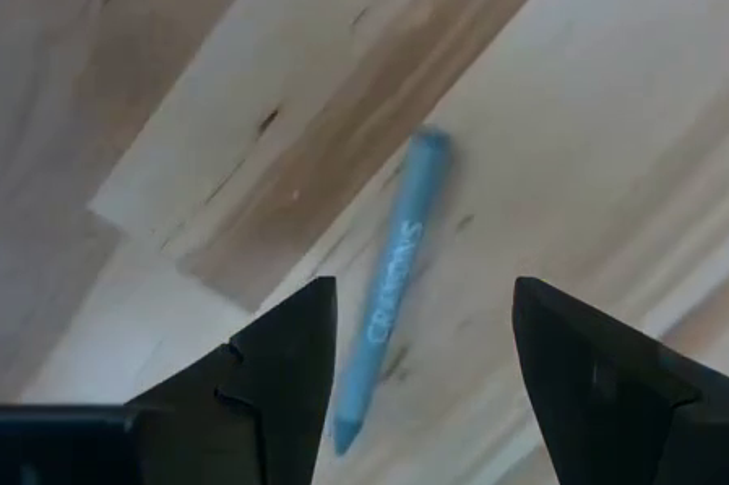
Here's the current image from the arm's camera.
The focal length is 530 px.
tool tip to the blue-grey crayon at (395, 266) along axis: 13 mm
